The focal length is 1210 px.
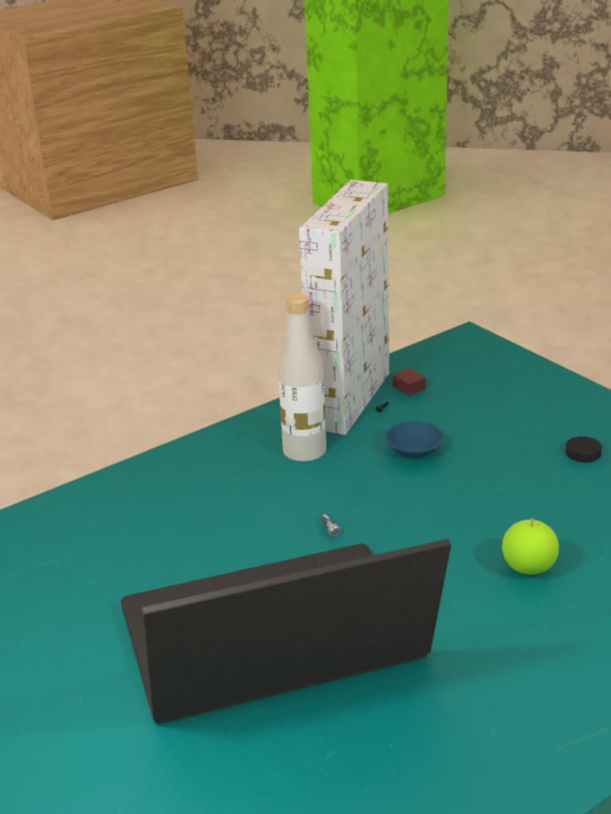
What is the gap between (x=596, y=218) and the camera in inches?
162.26

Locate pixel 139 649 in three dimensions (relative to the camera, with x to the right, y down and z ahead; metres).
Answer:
(-0.180, 0.264, 1.312)

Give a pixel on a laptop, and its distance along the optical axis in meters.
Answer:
(284,626), 1.176 meters

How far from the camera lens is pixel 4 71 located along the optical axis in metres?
4.210

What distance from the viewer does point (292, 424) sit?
1.619 meters

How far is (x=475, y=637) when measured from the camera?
1325 millimetres

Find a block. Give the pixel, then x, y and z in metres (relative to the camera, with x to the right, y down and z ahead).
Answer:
[409,381], at (0.152, -0.037, 1.775)

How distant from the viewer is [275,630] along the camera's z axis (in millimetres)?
1177

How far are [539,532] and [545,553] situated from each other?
2.6 centimetres

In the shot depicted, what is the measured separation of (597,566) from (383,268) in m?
0.550

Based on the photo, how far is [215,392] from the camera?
125.70 inches

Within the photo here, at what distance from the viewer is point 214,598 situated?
1.111 m

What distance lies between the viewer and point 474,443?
1.664 m

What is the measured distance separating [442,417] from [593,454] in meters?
0.228

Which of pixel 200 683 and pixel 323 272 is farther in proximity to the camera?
pixel 323 272

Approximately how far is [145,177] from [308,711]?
11.432 ft

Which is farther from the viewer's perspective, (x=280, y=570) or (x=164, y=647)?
(x=280, y=570)

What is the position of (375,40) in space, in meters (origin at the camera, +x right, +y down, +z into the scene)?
(0.227, -1.181, 3.900)

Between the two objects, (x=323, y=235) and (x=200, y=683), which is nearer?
(x=200, y=683)
